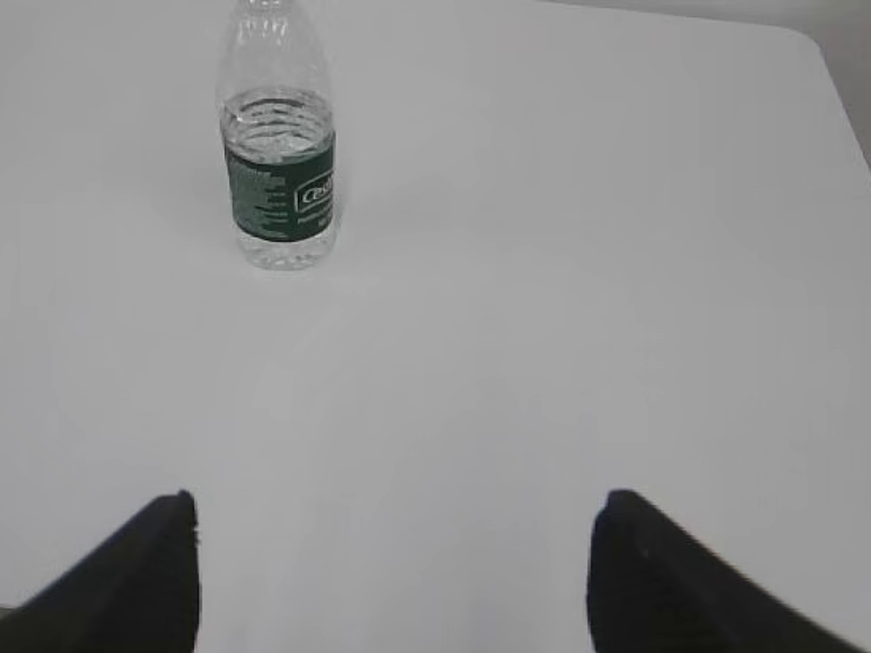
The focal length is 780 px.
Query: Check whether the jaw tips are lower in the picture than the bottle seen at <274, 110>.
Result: Yes
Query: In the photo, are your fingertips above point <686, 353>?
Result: No
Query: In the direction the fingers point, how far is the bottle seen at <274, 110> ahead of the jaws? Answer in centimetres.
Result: About 31 cm
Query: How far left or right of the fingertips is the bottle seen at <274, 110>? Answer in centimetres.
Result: Left: 5 cm
